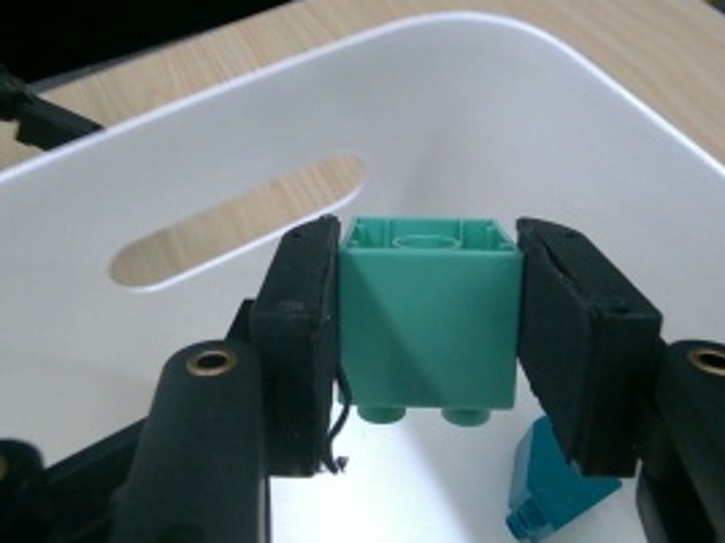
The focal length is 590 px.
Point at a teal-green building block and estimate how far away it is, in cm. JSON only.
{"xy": [428, 268], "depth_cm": 9.7}
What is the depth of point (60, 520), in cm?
6.2
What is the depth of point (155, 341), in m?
0.199
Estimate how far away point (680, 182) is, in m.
0.133
